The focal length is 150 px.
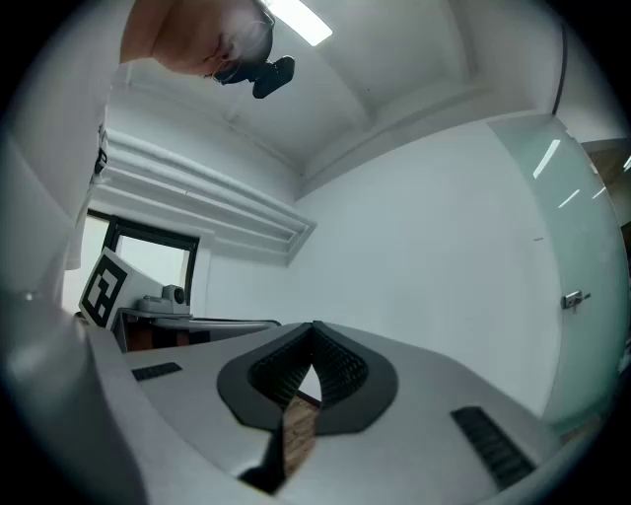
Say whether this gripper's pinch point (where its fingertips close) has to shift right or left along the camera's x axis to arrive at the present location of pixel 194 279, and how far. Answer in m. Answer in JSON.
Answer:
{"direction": "left", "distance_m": 1.053}

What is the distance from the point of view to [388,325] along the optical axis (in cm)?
98.1

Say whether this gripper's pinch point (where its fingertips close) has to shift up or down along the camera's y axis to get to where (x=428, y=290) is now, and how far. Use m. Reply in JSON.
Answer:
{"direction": "down", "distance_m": 0.216}

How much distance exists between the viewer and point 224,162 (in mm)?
1376

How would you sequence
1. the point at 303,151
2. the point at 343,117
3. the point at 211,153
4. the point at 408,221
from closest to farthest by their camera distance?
the point at 408,221, the point at 211,153, the point at 343,117, the point at 303,151

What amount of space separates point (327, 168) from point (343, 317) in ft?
6.281

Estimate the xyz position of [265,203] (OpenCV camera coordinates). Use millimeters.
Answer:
(-475, -432, 1283)

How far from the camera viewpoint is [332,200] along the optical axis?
160.0 cm

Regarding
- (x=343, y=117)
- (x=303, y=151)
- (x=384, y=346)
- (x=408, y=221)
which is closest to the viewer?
(x=384, y=346)

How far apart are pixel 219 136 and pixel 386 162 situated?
1932 millimetres

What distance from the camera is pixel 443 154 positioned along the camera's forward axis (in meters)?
0.902

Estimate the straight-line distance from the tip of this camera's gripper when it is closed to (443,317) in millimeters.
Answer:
1124

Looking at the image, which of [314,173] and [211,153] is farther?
[314,173]

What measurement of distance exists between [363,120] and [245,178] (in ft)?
5.421

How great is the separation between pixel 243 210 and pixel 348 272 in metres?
1.165

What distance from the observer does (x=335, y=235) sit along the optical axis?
147.9 cm

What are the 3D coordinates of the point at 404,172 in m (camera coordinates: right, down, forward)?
(0.766, -0.699, 1.121)

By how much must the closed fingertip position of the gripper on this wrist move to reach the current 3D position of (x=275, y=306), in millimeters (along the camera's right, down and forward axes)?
(-474, 573, 1497)

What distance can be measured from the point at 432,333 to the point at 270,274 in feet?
5.248

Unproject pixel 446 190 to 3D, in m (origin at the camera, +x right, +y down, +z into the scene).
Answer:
(0.969, -0.457, 0.878)

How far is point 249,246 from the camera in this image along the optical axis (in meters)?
1.523

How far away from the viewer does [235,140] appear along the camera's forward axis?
4.933 feet

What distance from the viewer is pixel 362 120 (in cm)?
152.1

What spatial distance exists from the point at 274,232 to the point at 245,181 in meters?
0.700

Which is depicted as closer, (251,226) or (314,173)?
(251,226)

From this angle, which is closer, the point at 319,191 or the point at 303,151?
the point at 319,191

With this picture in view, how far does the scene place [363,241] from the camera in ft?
4.179
